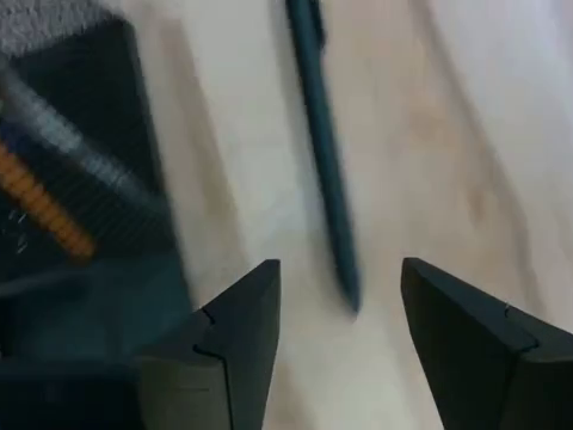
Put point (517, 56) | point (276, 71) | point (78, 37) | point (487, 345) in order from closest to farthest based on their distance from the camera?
point (487, 345) < point (517, 56) < point (276, 71) < point (78, 37)

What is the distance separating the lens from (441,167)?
5.58 inches

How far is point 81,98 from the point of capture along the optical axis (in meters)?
0.19

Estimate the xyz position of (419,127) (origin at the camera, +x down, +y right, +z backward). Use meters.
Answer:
(-0.033, 0.051, -0.144)

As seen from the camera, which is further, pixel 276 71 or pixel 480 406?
pixel 276 71

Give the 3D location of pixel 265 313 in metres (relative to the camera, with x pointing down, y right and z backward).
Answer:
(0.021, -0.004, -0.082)

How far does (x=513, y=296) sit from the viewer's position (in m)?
0.13

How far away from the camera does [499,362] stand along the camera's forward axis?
0.06 metres

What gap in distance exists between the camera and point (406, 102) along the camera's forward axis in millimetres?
146

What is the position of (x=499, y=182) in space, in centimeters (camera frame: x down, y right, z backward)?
(-1.2, 7.7, -13.5)

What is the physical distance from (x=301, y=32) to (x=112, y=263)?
0.429 ft

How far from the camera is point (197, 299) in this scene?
17.0 cm

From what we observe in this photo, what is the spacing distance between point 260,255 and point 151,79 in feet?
0.31

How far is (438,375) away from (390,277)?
0.214 ft

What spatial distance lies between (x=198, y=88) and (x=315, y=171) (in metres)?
0.07

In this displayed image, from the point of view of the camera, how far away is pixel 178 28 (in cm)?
17.6

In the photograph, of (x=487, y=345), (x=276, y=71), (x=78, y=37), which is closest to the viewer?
(x=487, y=345)

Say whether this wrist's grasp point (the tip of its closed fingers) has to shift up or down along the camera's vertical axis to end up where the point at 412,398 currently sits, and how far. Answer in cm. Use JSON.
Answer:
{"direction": "down", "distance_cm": 5.1}

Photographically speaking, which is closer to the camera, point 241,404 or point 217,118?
point 241,404

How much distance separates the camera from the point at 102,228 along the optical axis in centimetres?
18.4

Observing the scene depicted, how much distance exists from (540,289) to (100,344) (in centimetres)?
18.5

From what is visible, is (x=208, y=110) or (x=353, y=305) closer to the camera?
(x=353, y=305)

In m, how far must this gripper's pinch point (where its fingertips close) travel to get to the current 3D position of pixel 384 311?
0.05

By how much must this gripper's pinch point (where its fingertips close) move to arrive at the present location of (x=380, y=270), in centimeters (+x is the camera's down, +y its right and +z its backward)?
(0.3, 1.8, -3.9)

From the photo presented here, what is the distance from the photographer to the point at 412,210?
14.5 centimetres

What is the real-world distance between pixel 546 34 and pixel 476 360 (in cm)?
12.6

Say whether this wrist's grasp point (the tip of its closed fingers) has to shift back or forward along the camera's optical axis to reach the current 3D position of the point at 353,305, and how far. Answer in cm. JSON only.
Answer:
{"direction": "forward", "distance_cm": 4.2}
